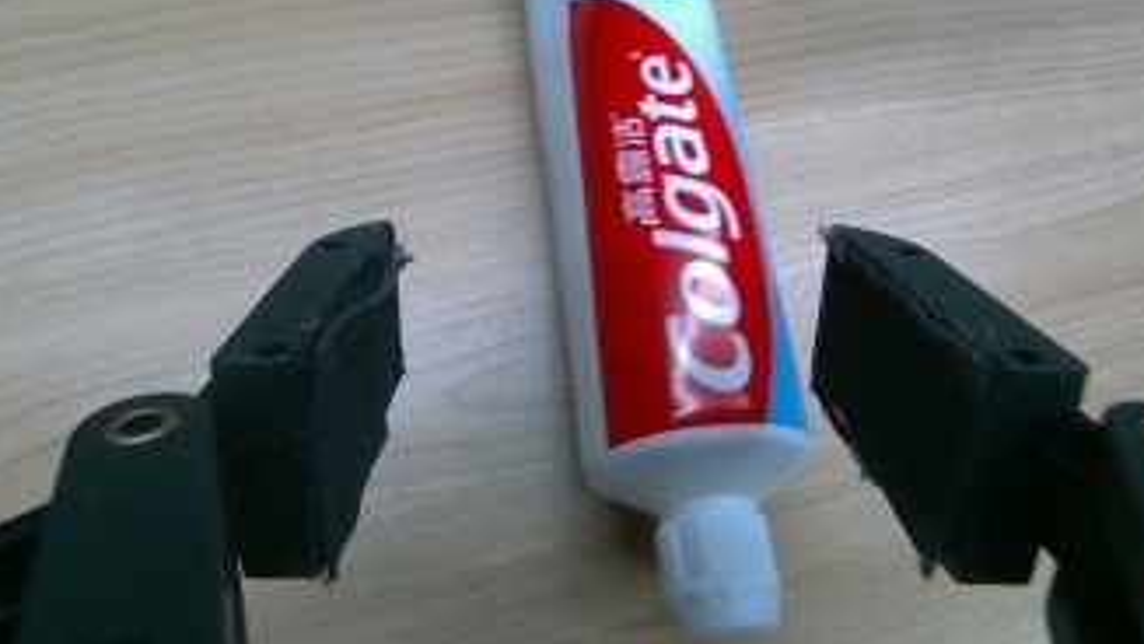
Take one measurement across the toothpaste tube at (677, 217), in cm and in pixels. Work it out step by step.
True size ≈ 3.9 cm
Edge pixels: (553, 233), (758, 207)
Size in the image = √((758 - 553)² + (233 - 207)²) = 207 px
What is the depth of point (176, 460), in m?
0.06
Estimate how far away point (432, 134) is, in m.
0.19
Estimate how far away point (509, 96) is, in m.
0.20
